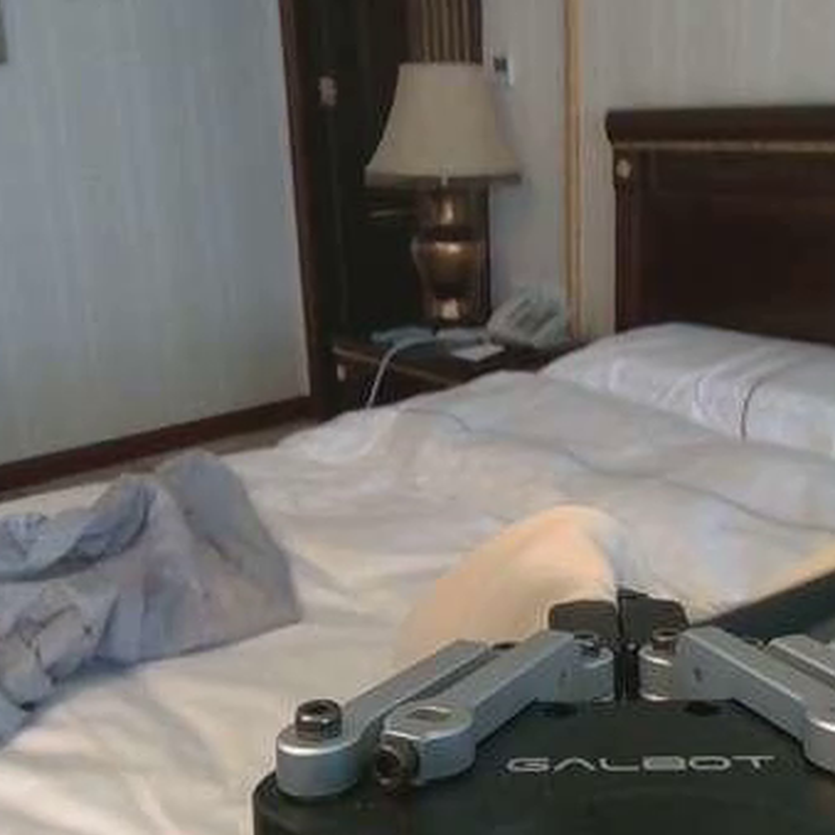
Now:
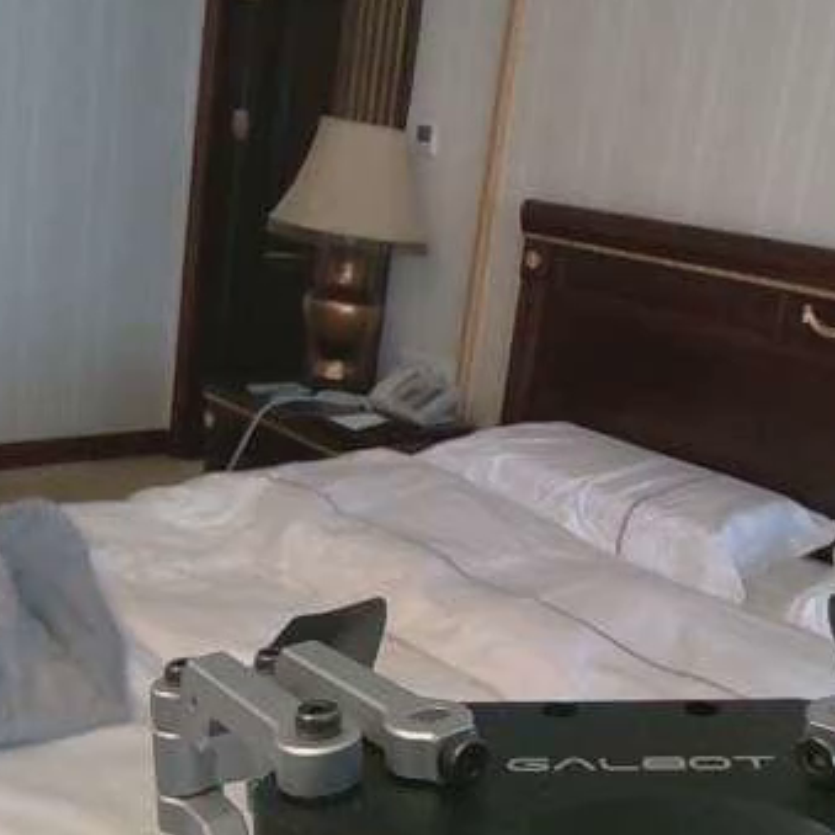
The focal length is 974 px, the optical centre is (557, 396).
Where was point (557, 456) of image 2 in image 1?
[673, 355]
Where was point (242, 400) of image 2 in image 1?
[368, 350]
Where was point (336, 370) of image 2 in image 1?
[452, 309]
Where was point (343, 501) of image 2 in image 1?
[470, 419]
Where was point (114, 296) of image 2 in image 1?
[240, 276]
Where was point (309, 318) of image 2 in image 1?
[419, 264]
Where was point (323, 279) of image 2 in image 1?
[427, 223]
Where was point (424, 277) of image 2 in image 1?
[522, 205]
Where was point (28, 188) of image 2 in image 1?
[146, 186]
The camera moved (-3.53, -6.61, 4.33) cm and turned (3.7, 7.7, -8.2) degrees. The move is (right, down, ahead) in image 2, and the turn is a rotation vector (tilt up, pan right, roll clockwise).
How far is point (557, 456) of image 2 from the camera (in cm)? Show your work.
Same point in image 1: (673, 355)
Lens distortion: small
With the camera's turn undone = (673, 355) rotated by (-3.7, -7.7, 8.2) degrees = (542, 425)
Shift in y = 425 - 456 = -31 px
Pixels from centre = 425 - 396 = 29 px
Depth = (focal length * move down - pixels from centre * move ahead) / shift = (974 * (-6.61) - 29 * 4.33) / (-31) = (-6438.14 - 125.57) / (-31) = -6563.71 / (-31) = 211.7 cm
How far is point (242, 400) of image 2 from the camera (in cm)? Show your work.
Same point in image 1: (368, 350)
Lens distortion: small
With the camera's turn undone = (368, 350) rotated by (-3.7, -7.7, 8.2) degrees = (233, 375)
Shift in y = 375 - 400 = -25 px
Pixels from centre = 375 - 396 = -21 px
Depth = (focal length * move down - pixels from centre * move ahead) / shift = (974 * (-6.61) - (-21) * 4.33) / (-25) = (-6438.14 - (-90.93)) / (-25) = -6347.21 / (-25) = 253.9 cm
